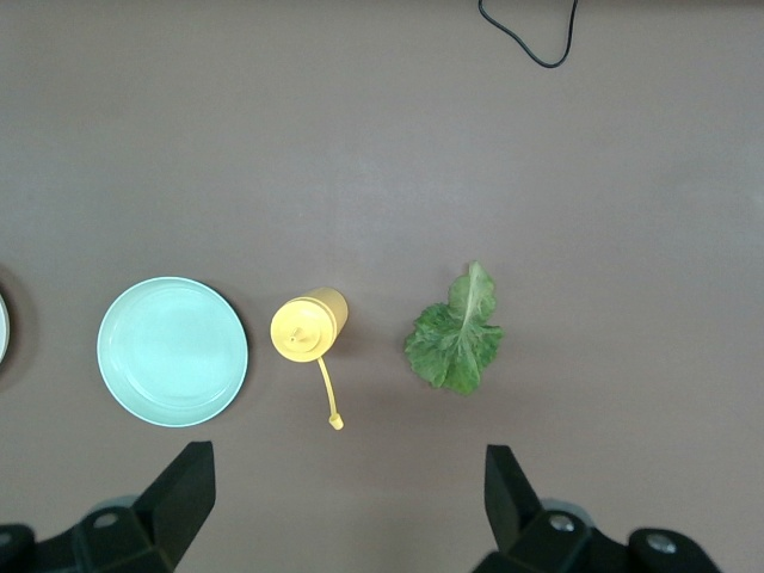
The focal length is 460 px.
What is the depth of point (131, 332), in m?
0.61
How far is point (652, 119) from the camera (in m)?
0.59
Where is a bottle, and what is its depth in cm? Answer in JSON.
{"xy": [308, 326], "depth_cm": 44.4}
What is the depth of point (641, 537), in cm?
9.9
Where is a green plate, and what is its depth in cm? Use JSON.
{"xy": [173, 349], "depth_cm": 61.3}
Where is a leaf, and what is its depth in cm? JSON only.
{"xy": [456, 338], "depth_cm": 59.3}
